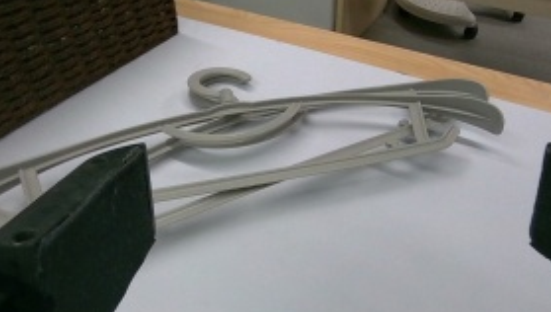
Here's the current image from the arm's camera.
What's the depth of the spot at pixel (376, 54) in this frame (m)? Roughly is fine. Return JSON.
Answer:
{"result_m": 0.52}
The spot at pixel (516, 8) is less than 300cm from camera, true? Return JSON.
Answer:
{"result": true}
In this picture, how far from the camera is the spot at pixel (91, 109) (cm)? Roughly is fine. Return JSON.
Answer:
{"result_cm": 42}
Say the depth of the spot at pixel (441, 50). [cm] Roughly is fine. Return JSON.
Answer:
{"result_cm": 172}
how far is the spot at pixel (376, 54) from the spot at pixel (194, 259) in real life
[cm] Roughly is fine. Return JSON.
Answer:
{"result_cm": 35}
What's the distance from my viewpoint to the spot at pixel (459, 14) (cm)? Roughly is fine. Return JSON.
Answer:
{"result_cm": 175}
